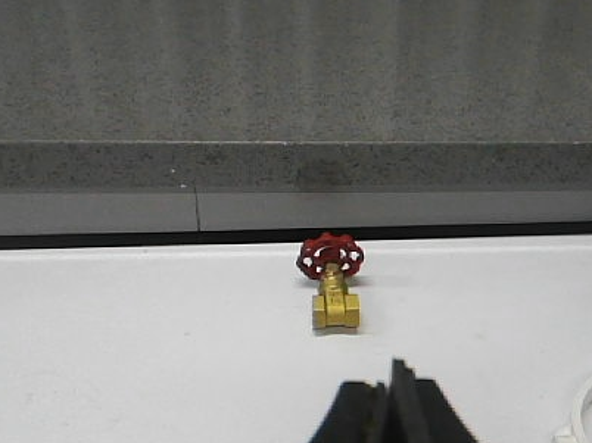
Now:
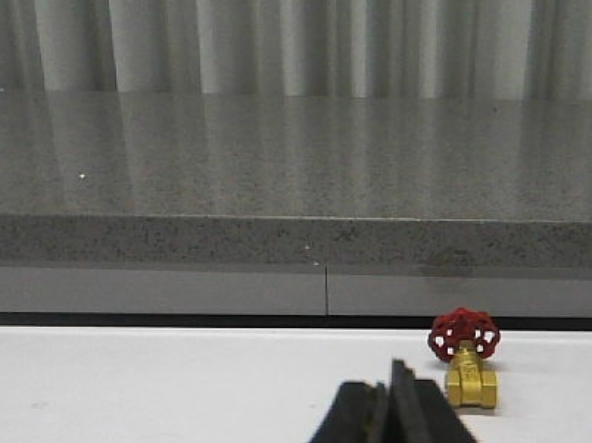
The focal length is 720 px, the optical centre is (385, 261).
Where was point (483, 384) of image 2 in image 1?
[346, 308]
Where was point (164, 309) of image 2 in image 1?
[29, 232]
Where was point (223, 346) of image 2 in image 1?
[95, 270]
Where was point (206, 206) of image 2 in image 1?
[62, 128]
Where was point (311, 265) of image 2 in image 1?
[179, 187]
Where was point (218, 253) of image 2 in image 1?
[80, 178]
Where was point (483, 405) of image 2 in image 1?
[347, 325]
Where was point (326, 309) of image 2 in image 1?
[197, 226]
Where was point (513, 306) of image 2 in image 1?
[374, 217]
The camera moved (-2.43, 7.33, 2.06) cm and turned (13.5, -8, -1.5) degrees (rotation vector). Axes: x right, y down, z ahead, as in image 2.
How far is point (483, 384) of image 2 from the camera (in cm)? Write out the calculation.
In image 1: (346, 308)
Lens distortion: small
Corrected for the turn = (346, 308) rotated by (-13.5, 8, 1.5) degrees = (444, 485)
Shift in y = 485 - 384 = 101 px
Pixels from centre = 485 - 261 = 224 px
Depth = (focal length · move down - pixels from centre · move ahead) / shift = (720 · 7.33 - 224 · 2.06) / 101 = (5277.6 - 461.44) / 101 = 4816.16 / 101 = 47.7 cm
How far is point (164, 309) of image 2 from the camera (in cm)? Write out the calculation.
In image 1: (29, 232)
Lens distortion: small
Corrected for the turn = (29, 232) rotated by (-13.5, 8, 1.5) degrees = (141, 393)
Shift in y = 393 - 309 = 84 px
Pixels from centre = 393 - 261 = 132 px
Depth = (focal length · move down - pixels from centre · move ahead) / shift = (720 · 7.33 - 132 · 2.06) / 84 = (5277.6 - 271.92) / 84 = 5005.68 / 84 = 59.6 cm
